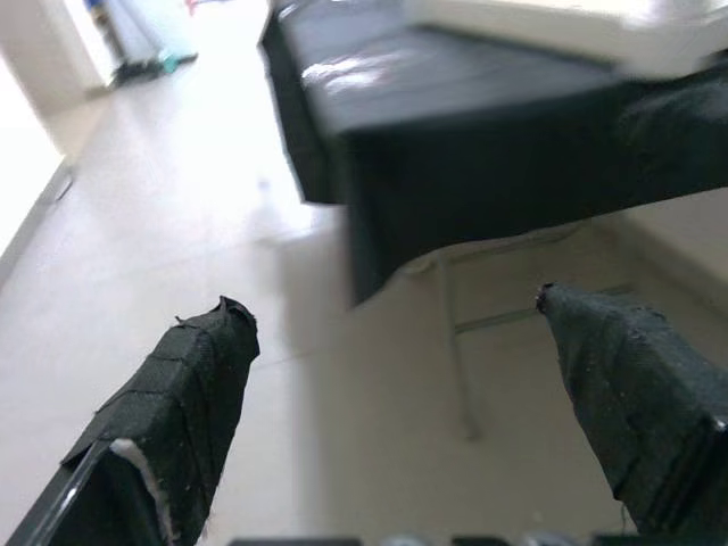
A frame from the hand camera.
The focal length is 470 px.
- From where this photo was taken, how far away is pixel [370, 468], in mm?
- 861 millimetres.
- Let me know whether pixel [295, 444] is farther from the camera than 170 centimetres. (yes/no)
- No.
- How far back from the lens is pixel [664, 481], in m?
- 0.066 metres.
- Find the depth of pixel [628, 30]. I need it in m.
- 0.374 metres.
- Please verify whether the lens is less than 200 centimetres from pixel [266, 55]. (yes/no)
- Yes.
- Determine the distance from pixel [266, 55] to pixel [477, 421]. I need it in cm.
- 86.3 centimetres.
